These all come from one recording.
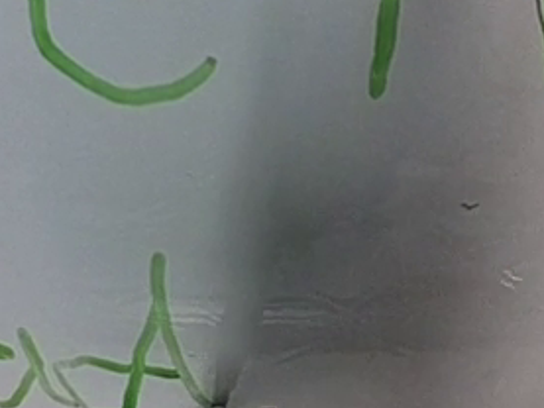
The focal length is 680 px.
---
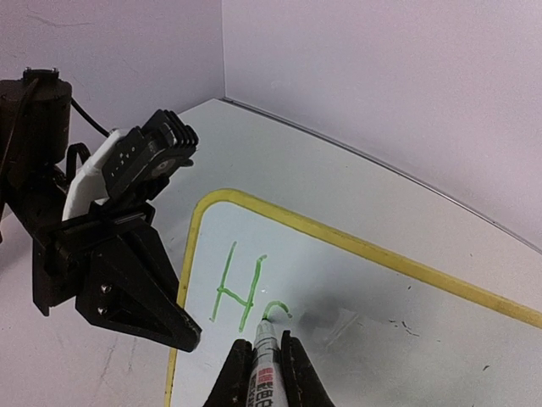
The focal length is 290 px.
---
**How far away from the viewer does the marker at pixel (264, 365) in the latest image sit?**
about 0.073 m

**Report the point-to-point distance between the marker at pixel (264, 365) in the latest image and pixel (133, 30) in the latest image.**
about 0.603 m

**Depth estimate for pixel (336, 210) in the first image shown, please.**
about 0.120 m

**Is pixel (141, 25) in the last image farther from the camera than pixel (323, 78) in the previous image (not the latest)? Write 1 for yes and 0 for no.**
1

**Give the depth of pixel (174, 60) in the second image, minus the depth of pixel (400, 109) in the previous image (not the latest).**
0.466 m

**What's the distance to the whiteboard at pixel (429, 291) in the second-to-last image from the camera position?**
about 0.128 m

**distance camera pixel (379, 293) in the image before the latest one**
about 0.130 m

